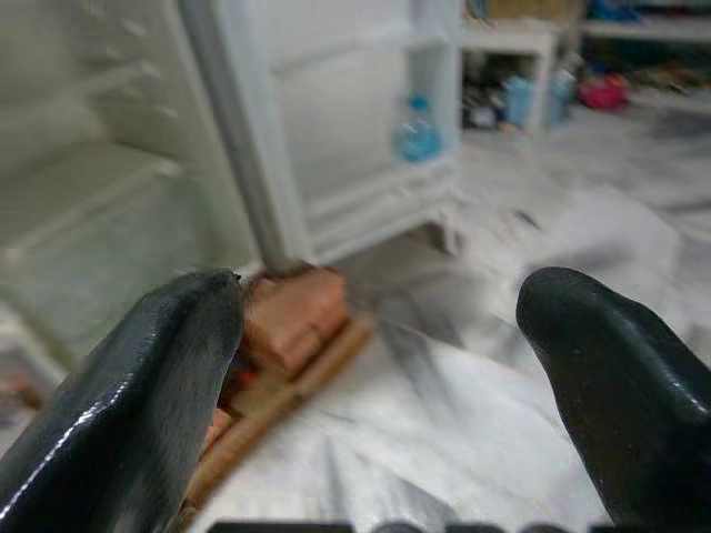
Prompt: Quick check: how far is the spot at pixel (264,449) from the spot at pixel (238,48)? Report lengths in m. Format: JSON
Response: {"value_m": 0.718}

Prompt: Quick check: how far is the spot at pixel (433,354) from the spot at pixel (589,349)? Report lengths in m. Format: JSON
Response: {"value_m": 0.975}

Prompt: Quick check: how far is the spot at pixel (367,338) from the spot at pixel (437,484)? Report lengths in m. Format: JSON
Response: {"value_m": 0.361}

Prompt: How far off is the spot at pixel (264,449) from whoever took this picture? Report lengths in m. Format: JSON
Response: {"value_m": 0.895}

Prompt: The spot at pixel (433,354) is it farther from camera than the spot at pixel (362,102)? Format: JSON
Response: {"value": true}

